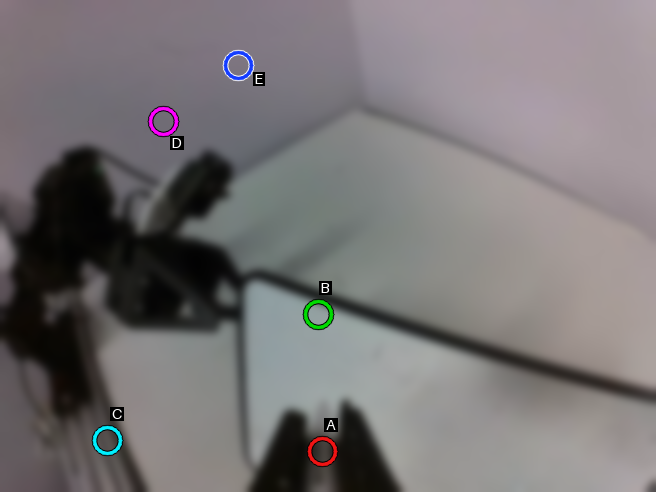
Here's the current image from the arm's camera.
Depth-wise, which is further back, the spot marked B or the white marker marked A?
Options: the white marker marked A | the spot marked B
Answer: the spot marked B
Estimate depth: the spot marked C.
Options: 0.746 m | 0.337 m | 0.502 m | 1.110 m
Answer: 0.337 m
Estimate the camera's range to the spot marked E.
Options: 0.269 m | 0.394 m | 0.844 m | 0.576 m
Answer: 0.576 m
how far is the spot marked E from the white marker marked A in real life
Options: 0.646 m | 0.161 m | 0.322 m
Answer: 0.646 m
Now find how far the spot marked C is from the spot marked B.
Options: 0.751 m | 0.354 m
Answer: 0.354 m
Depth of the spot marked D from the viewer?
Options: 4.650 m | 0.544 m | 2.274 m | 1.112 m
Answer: 0.544 m
